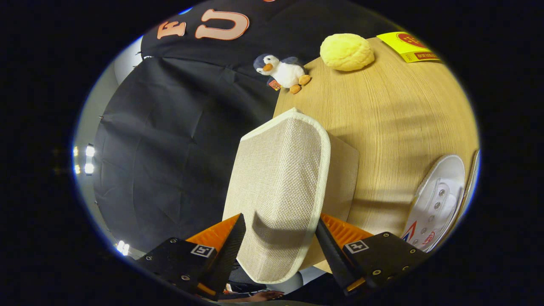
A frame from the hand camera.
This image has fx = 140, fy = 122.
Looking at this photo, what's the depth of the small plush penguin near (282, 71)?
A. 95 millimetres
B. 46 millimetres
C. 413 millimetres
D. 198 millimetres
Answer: C
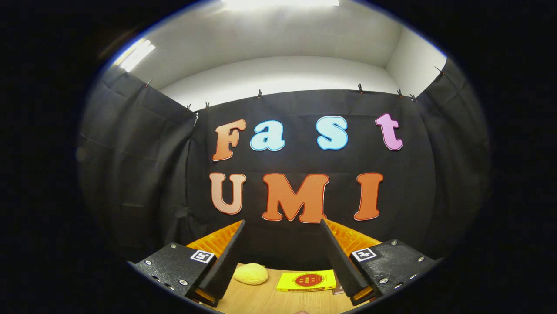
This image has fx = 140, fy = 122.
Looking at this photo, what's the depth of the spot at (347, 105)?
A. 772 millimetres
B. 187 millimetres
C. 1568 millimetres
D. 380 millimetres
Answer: A
